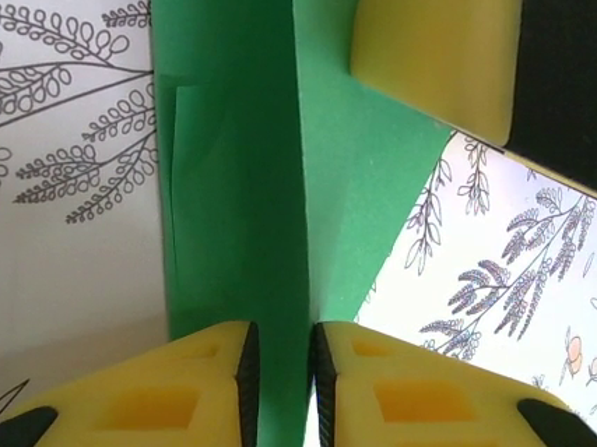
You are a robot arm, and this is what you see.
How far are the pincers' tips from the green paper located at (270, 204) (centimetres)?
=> The separation between the fingertips and the green paper located at (270, 204) measures 2.5 centimetres.
